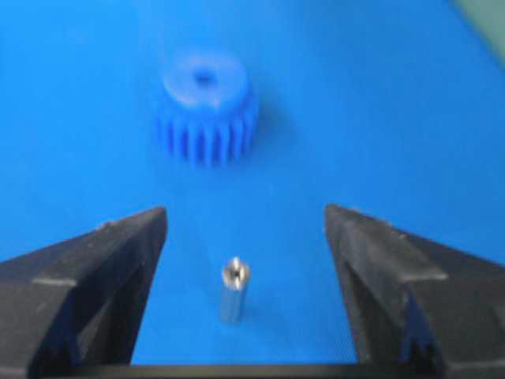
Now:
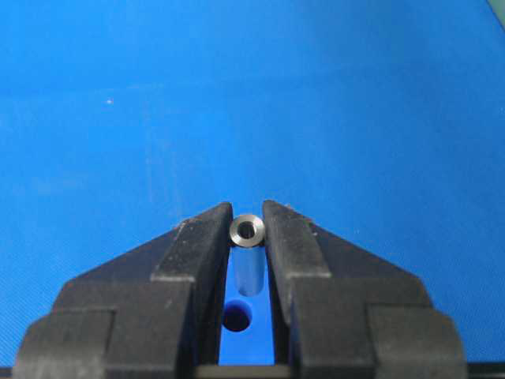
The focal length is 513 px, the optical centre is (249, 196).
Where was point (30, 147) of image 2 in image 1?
[42, 14]
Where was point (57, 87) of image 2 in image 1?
out of view
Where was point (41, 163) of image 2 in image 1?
[51, 23]
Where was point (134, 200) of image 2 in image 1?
[125, 45]
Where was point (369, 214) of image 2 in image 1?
[309, 56]
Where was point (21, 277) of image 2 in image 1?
[37, 87]
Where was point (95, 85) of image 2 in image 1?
out of view
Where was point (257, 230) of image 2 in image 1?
moved
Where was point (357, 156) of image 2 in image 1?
[301, 23]
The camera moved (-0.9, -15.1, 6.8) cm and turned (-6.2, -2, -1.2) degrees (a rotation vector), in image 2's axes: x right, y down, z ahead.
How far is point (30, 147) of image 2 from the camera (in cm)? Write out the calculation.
Same point in image 1: (42, 14)
Lens distortion: small
Without the rotation = (42, 14) rotated by (6.2, 2, 1.2) degrees = (58, -53)
Disparity in y = -53 - 147 = -200 px
Pixels from centre = -53 - 196 = -249 px
Depth = (focal length * move down - pixels from centre * move ahead) / disparity = (513 * (-15.1) - (-249) * 6.8) / (-200) = (-7746.3 - (-1693.2)) / (-200) = -6053.1 / (-200) = 30.3 cm
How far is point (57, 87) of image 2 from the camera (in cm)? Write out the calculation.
Same point in image 1: out of view, so can't triangulate
Depth by eye: about 32.9 cm
